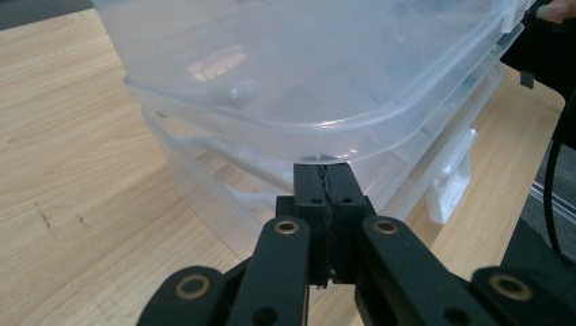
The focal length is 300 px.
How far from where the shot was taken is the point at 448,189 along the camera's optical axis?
25.8 cm

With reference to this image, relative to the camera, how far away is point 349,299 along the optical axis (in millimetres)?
243

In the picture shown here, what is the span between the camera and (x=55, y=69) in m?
0.34

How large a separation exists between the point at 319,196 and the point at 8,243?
27.4 cm

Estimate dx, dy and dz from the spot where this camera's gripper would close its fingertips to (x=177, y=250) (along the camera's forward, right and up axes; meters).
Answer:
(0.132, -0.102, -0.065)

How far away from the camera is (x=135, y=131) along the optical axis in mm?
309

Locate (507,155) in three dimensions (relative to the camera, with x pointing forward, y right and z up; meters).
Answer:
(0.374, 0.280, 0.010)

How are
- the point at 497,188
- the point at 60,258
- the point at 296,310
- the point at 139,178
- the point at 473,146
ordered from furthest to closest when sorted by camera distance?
1. the point at 473,146
2. the point at 497,188
3. the point at 139,178
4. the point at 60,258
5. the point at 296,310

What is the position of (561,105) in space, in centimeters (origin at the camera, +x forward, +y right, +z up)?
(46.1, 43.0, 9.1)

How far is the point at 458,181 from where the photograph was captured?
0.869ft

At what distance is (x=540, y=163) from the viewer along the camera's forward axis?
37.4 cm

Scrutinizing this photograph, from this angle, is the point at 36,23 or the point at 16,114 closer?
the point at 16,114

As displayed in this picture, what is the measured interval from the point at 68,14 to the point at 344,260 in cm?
51.3

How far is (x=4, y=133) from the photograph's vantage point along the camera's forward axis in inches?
11.18

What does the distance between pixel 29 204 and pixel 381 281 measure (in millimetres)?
304

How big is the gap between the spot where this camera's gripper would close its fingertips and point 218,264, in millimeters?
166

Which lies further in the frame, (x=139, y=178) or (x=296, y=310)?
(x=139, y=178)

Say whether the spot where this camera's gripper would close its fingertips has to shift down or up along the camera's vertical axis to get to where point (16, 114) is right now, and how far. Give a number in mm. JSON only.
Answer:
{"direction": "up", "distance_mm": 57}

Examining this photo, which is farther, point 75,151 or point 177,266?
point 75,151

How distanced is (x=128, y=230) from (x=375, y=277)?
243 mm

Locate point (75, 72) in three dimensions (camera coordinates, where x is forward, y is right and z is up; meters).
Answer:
(0.345, -0.251, 0.107)

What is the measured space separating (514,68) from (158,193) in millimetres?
634

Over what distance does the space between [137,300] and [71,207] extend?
0.10 m

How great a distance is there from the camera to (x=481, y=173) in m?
0.35

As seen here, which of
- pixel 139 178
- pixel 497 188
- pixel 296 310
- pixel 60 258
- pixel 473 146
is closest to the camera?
pixel 296 310

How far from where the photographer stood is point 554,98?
470 millimetres

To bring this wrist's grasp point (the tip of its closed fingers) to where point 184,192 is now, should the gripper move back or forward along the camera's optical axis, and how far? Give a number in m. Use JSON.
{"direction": "forward", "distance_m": 0.146}
